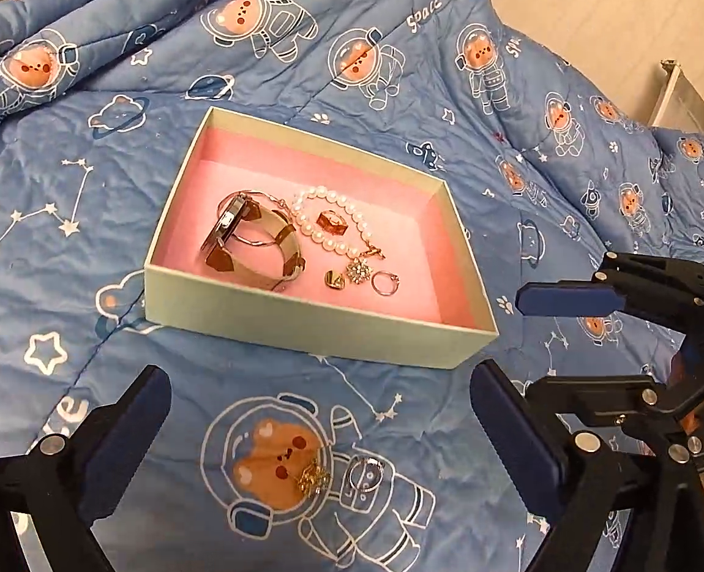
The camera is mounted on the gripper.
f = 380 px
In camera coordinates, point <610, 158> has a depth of 0.544 meters.
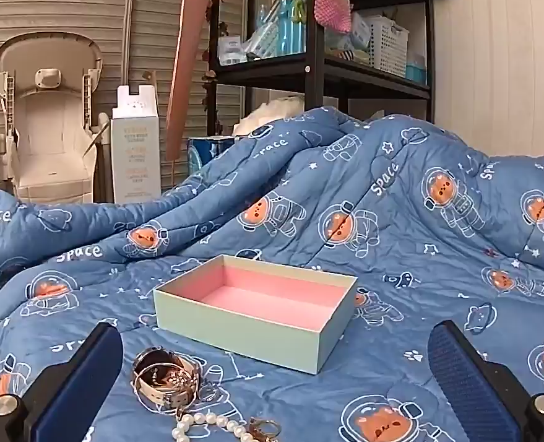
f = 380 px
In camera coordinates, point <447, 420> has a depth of 0.272 meters.
